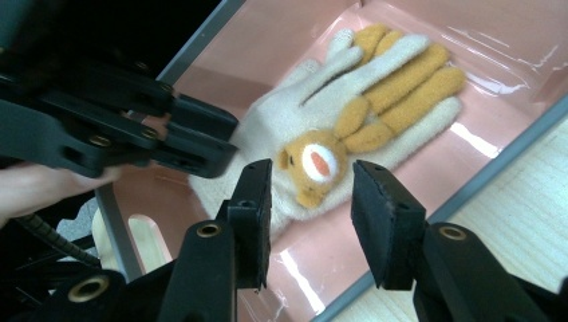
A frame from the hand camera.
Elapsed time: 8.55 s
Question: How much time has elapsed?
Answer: 8.55 s

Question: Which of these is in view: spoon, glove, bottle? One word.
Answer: Glove

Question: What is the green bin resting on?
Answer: The bin is pink, not green, and it appears to rest on a light wood-look surface.

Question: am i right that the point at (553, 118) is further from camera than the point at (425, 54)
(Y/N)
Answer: N

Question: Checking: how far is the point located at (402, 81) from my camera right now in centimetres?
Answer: 19.2 centimetres

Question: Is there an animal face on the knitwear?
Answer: Yes, there is.

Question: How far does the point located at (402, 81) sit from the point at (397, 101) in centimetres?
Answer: 1.3 centimetres

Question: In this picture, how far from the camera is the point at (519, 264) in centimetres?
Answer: 16.0 centimetres

